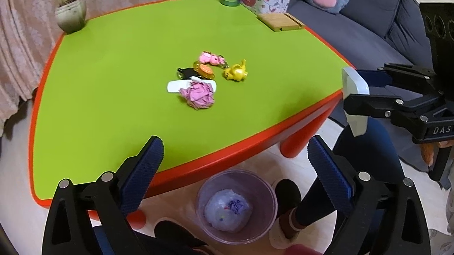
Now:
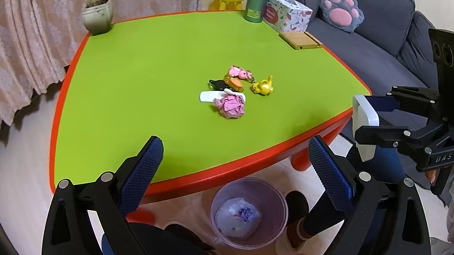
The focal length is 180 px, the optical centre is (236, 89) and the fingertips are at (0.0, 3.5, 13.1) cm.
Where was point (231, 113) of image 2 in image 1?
[199, 103]
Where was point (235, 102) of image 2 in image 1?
[201, 91]
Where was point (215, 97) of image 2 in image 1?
[182, 86]
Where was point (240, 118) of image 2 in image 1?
[210, 108]
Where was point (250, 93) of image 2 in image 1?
[222, 80]
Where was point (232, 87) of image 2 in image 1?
[202, 75]
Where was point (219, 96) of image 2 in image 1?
[187, 85]
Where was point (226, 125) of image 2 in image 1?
[194, 117]
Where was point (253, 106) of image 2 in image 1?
[225, 94]
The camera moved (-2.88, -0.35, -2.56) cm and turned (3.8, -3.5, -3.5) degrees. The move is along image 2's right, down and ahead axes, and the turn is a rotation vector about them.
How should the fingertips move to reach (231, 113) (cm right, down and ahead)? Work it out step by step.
Same point in image 1: (199, 103)
Lens distortion: small
Without the rotation = (199, 103) rotated by (-3.8, 3.5, 3.5) degrees = (209, 113)
Shift in x = 209 − 231 = -22 px
Pixels from centre = 209 − 236 = -27 px
Depth = (focal length × move right − pixels from centre × move ahead) / shift = (180 × (-2.88) − (-27) × (-2.56)) / (-22) = (-518.4 − 69.12) / (-22) = -587.52 / (-22) = 26.7 cm
Right of the camera = (x − centre x) × depth / focal length = (231 − 236) × 26.7 / 180 = -0.7 cm
Down from the camera = (y − centre y) × depth / focal length = (113 − 89) × 26.7 / 180 = 3.6 cm
Offset = (right, down, depth) − fingertips = (-0.7, 3.6, 26.7) − (0.0, 3.5, 13.1) = (-0.7, 0.1, 13.6) cm
Between the fingers? no
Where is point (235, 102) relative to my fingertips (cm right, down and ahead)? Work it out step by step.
Same point in image 1: (201, 91)
Lens distortion: small
Without the rotation = (201, 91) rotated by (-3.8, 3.5, 3.5) degrees = (212, 101)
Shift in x = 212 − 235 = -23 px
Pixels from centre = 212 − 236 = -24 px
Depth = (focal length × move right − pixels from centre × move ahead) / shift = (180 × (-2.88) − (-24) × (-2.56)) / (-23) = (-518.4 − 61.44) / (-23) = -579.84 / (-23) = 25.2 cm
Right of the camera = (x − centre x) × depth / focal length = (235 − 236) × 25.2 / 180 = -0.1 cm
Down from the camera = (y − centre y) × depth / focal length = (102 − 89) × 25.2 / 180 = 1.8 cm
Offset = (right, down, depth) − fingertips = (-0.1, 1.8, 25.2) − (0.0, 3.5, 13.1) = (-0.1, -1.7, 12.1) cm
Between the fingers? no
